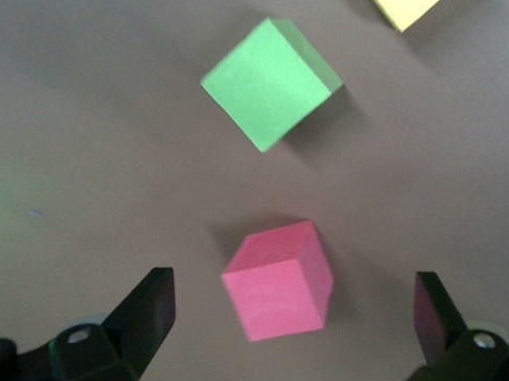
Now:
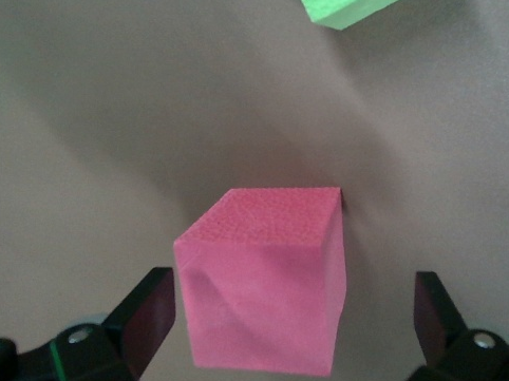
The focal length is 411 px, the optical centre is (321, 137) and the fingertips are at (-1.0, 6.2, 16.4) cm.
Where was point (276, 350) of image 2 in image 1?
[289, 322]
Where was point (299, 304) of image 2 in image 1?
[293, 291]
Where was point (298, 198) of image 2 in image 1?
[285, 233]
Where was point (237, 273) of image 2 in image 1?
[259, 284]
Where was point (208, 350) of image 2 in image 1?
[255, 330]
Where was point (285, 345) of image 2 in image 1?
[294, 318]
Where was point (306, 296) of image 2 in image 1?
[296, 286]
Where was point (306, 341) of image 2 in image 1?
[304, 313]
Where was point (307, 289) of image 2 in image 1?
[296, 283]
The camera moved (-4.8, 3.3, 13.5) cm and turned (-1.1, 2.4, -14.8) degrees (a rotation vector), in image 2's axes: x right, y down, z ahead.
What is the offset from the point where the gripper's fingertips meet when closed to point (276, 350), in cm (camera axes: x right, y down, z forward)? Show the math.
Match in image 1: (289, 322)
Lens distortion: small
With the camera's turn undone = (289, 322) rotated by (1.1, -2.4, 14.8) degrees = (227, 297)
Parallax in y = 297 - 350 = -53 px
Pixels from centre = 297 - 137 = 160 px
Depth = (focal length * move down - pixels from centre * move ahead) / parallax = (411 * 3.3 - 160 * 13.5) / (-53) = (1356.3 - 2160) / (-53) = -803.7 / (-53) = 15.2 cm
Right of the camera = (x - centre x) * depth / focal length = (276 - 321) * 15.2 / 411 = -1.7 cm
Down from the camera = (y - centre y) * depth / focal length = (350 - 137) * 15.2 / 411 = 7.9 cm
From the fingertips = (right, down, depth) - fingertips = (-1.7, 7.9, 15.2) - (-1.0, 6.2, 16.4) = (-0.7, 1.7, -1.2) cm
Is that point where the fingertips would close? maybe
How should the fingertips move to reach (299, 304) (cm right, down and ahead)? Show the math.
Match in image 1: (293, 291)
Lens distortion: small
With the camera's turn undone = (293, 291) rotated by (1.1, -2.4, 14.8) degrees = (239, 269)
Parallax in x = 239 - 299 = -60 px
Pixels from centre = 239 - 321 = -82 px
Depth = (focal length * move right - pixels from centre * move ahead) / parallax = (411 * (-4.8) - (-82) * 13.5) / (-60) = (-1972.8 - (-1107)) / (-60) = -865.8 / (-60) = 14.4 cm
Right of the camera = (x - centre x) * depth / focal length = (299 - 321) * 14.4 / 411 = -0.8 cm
Down from the camera = (y - centre y) * depth / focal length = (304 - 137) * 14.4 / 411 = 5.9 cm
From the fingertips = (right, down, depth) - fingertips = (-0.8, 5.9, 14.4) - (-1.0, 6.2, 16.4) = (0.2, -0.3, -2.0) cm
Is that point where the fingertips would close? yes
